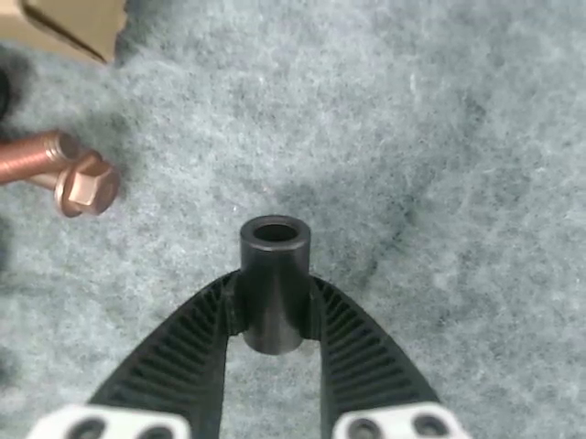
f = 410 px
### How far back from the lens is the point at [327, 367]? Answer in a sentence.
The distance from the camera to the point at [327, 367] is 9.2 centimeters.

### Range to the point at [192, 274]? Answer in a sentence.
Relative to the camera, the point at [192, 274] sits at a depth of 13.3 centimeters.

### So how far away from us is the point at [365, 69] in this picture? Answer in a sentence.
The point at [365, 69] is at a depth of 12.9 centimeters.

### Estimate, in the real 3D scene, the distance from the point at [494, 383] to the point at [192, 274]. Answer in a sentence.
In the real scene, the point at [494, 383] and the point at [192, 274] are separated by 10.8 centimeters, point to point.

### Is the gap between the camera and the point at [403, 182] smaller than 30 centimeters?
Yes.

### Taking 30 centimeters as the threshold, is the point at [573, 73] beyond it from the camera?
No.

